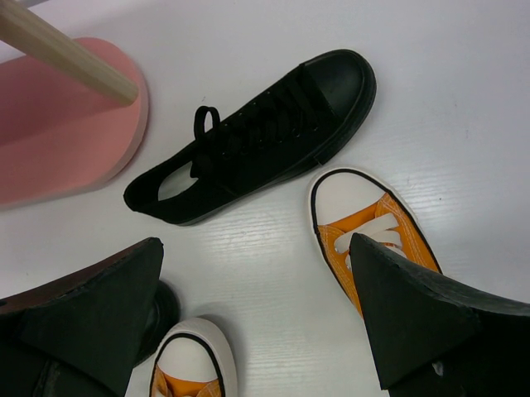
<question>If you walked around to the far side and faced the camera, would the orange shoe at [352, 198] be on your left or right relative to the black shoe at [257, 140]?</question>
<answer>left</answer>
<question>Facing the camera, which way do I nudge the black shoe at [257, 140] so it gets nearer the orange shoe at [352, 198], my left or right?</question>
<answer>left</answer>
